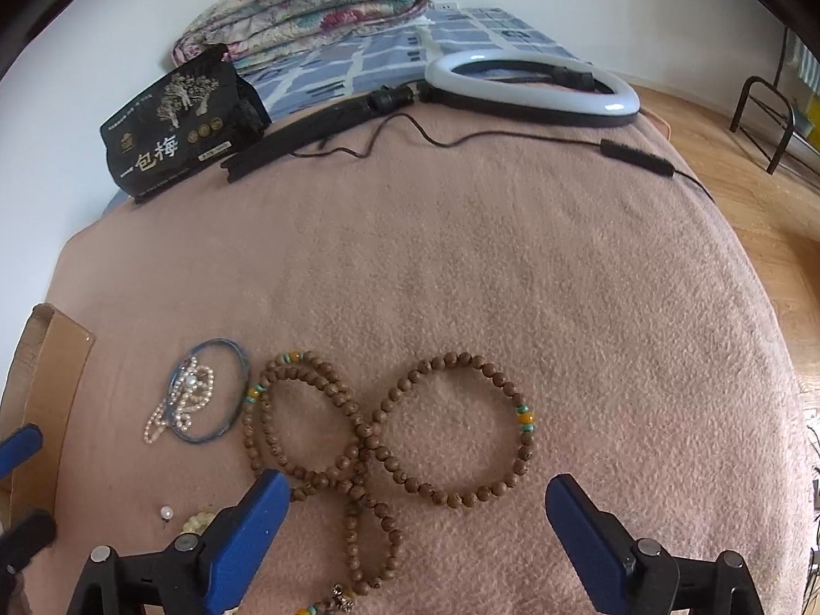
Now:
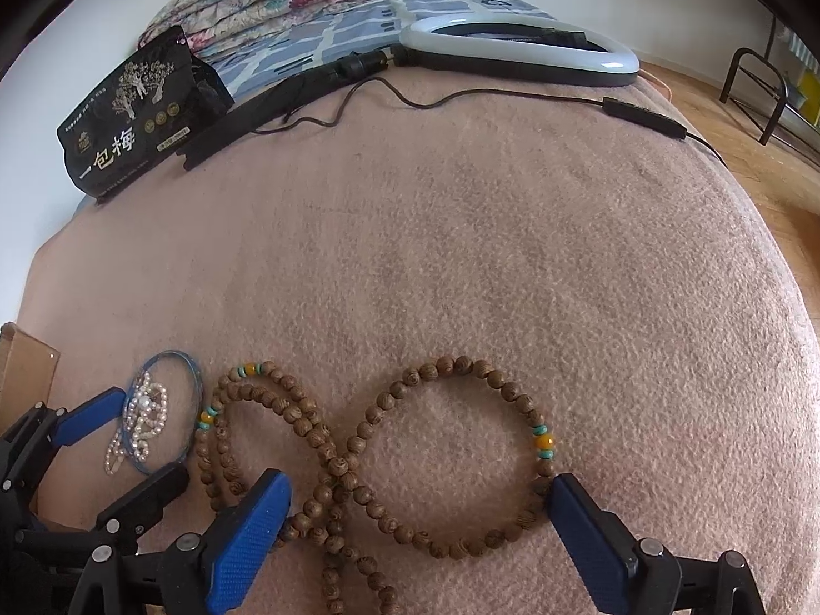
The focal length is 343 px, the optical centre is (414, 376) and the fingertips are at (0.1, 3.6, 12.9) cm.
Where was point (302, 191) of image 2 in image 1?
[339, 214]
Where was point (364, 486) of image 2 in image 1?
[384, 446]
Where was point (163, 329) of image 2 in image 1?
[211, 321]
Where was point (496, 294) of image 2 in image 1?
[493, 308]
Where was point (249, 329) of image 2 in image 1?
[293, 325]
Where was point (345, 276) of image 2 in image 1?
[375, 288]
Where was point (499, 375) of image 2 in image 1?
[491, 367]
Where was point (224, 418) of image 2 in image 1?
[268, 394]
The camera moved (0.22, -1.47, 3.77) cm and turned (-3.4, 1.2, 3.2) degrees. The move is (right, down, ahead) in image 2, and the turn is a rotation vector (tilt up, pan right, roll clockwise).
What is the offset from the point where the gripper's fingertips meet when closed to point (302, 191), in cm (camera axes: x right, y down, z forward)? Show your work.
Match in image 1: (339, 214)
Lens distortion: too large to triangulate
Depth by eye ≈ 17.6 cm
Right of the camera ≈ -6.7 cm
Down from the camera ≈ -11.1 cm
From the fingertips = (right, down, depth) - fingertips = (-6.7, -11.1, 17.6) - (0.1, 3.6, 12.9) = (-6.8, -14.7, 4.7) cm
Between the fingers? no
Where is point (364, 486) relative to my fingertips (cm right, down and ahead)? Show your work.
Match in image 1: (384, 446)
Lens distortion: small
With the camera's turn undone = (384, 446) rotated by (3.4, -1.2, -3.2) degrees = (380, 427)
Disparity in y = 427 - 486 = -59 px
Pixels from centre = 427 - 376 = 51 px
Depth = (focal length * move down - pixels from centre * move ahead) / disparity = (343 * (-1.47) - 51 * 3.77) / (-59) = (-504.21 - 192.27) / (-59) = -696.48 / (-59) = 11.8 cm
Right of the camera ≈ -1.8 cm
Down from the camera ≈ 4.0 cm
From the fingertips = (right, down, depth) - fingertips = (-1.8, 4.0, 11.8) - (0.1, 3.6, 12.9) = (-1.9, 0.4, -1.1) cm
Between the fingers? yes
